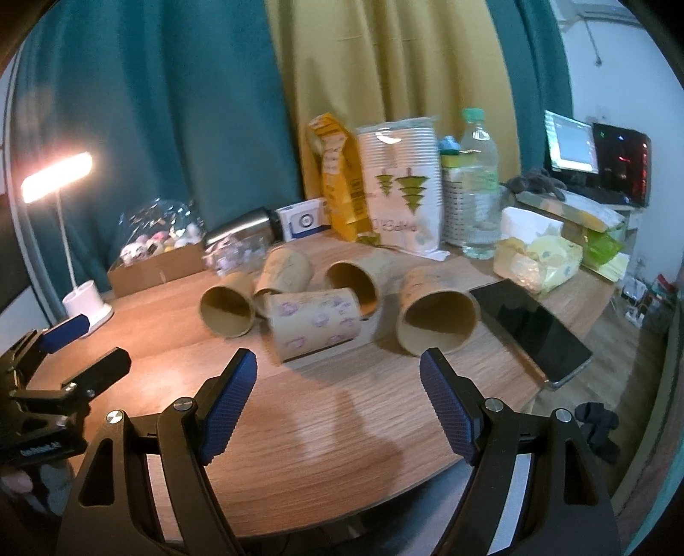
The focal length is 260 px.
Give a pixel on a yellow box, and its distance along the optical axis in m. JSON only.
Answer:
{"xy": [338, 180], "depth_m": 0.486}

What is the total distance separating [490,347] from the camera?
225 millimetres

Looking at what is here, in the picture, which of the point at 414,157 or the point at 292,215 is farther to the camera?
the point at 292,215

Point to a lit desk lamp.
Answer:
(58,178)

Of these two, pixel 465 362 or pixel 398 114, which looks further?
pixel 398 114

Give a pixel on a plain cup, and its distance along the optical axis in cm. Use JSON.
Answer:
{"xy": [229, 308], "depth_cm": 34.3}

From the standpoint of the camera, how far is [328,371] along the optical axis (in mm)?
238

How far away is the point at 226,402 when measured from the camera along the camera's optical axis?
81mm

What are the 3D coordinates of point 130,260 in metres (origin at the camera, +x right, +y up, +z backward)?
(-0.442, 0.042, -0.429)

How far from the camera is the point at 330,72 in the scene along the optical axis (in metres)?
0.47

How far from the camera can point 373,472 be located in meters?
0.14

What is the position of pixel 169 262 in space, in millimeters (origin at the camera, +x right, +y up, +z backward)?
(-360, 38, -477)

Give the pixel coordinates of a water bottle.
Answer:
(479, 184)

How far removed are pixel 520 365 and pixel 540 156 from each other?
107.6 cm

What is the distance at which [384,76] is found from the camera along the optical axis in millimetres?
519

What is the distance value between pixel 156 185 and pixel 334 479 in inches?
25.65

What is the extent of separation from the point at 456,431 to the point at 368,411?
0.14m

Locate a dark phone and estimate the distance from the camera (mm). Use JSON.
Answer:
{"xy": [530, 327], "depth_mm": 217}

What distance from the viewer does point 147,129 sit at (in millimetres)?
414

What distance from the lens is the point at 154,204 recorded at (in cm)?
48.7

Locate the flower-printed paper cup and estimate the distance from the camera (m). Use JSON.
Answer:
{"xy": [314, 323], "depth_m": 0.233}

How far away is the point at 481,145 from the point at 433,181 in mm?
97

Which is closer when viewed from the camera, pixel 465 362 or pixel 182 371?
pixel 465 362
